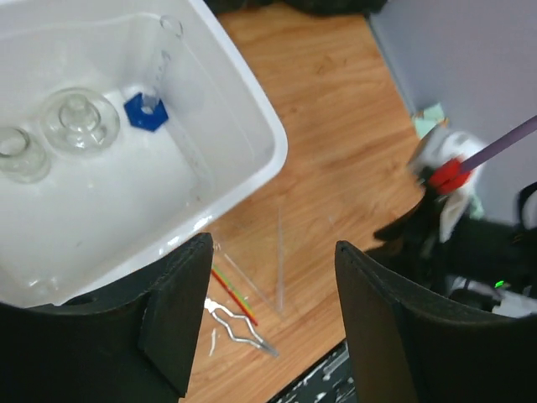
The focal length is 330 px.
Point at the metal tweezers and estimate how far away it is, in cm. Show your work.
Pixel: (211, 306)
Edges: (229, 337), (250, 319)
Size in the image = sqrt((250 - 229)^2 + (337 - 319)^2) = 28 px
Physical size: about 3.5 cm
Depth = focal length * physical size / size in the image = 330 * 3.5 / 28 = 41.2 cm
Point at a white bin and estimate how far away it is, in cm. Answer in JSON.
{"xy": [106, 213], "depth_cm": 40.4}
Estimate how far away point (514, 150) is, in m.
0.633
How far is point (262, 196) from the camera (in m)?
0.502
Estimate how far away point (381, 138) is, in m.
0.634
